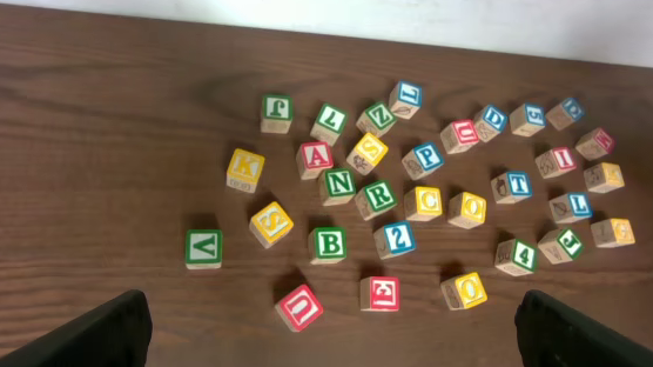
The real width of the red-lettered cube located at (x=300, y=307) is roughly 1.3 inches.
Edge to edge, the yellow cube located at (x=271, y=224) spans 1.4 inches.
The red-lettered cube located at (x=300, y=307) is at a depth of 13.3 inches.
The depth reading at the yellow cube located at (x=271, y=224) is 14.1 inches.
